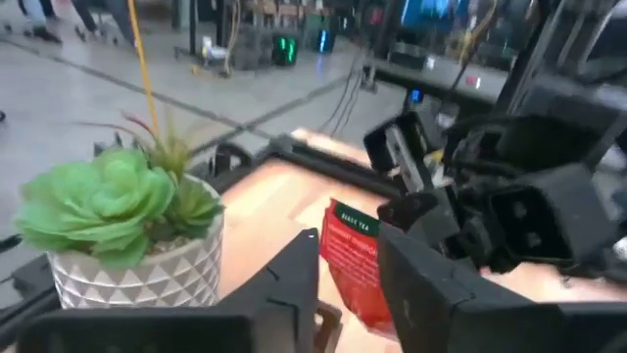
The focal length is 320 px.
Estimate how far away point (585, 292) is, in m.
0.458
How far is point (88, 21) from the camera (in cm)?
391.9
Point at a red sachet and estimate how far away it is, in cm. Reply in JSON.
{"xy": [349, 226], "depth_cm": 14.4}
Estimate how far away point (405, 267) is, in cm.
7.8
